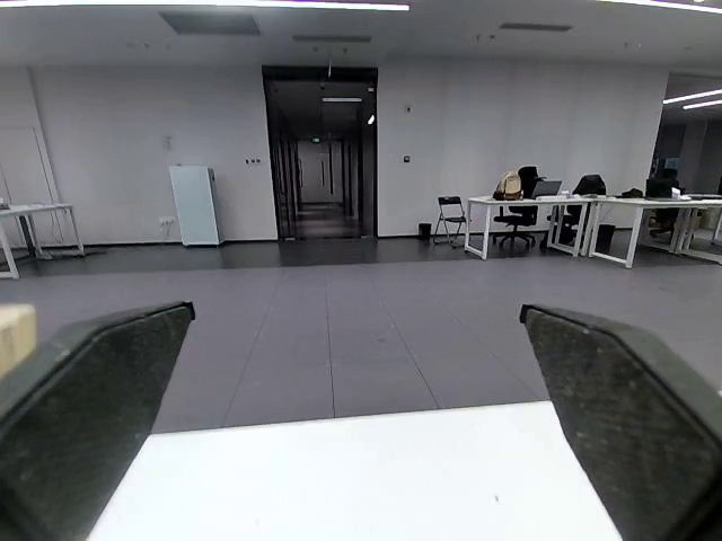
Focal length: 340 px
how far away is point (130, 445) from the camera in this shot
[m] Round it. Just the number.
0.07
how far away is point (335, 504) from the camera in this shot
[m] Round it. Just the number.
0.31
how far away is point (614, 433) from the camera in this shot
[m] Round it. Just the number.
0.06
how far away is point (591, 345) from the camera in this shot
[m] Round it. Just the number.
0.07
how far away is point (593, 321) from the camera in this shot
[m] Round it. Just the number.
0.07
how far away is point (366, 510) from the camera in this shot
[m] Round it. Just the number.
0.30
